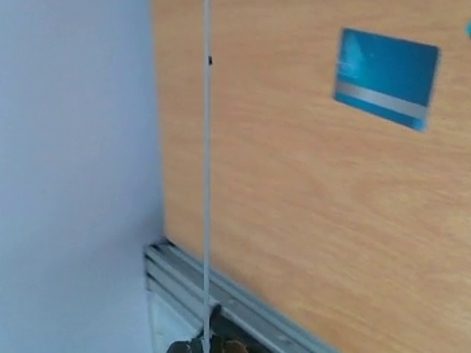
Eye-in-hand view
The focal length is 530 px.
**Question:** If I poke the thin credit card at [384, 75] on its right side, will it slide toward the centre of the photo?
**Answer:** yes

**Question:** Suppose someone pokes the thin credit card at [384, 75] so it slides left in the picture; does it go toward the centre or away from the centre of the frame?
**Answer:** toward the centre

